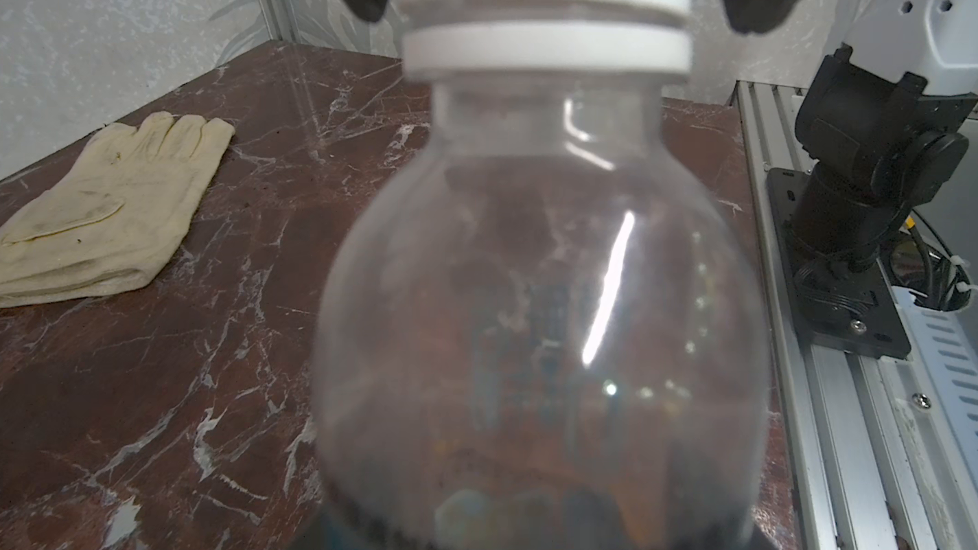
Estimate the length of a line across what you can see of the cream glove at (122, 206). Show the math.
Real span ≈ 23.1 cm
Edge pixels: (24, 304), (211, 119)
Span in the image = √((211 − 24)² + (304 − 119)²) = 263 px
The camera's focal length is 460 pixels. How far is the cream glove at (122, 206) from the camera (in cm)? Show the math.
Depth = focal length × real span ÷ span in the image = 460 × 23.1 ÷ 263 = 40.4 cm
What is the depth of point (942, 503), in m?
0.256
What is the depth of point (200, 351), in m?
0.315
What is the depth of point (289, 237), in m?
0.399
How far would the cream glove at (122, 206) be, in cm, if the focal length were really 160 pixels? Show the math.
Depth = focal length × real span ÷ span in the image = 160 × 23.1 ÷ 263 = 14.1 cm
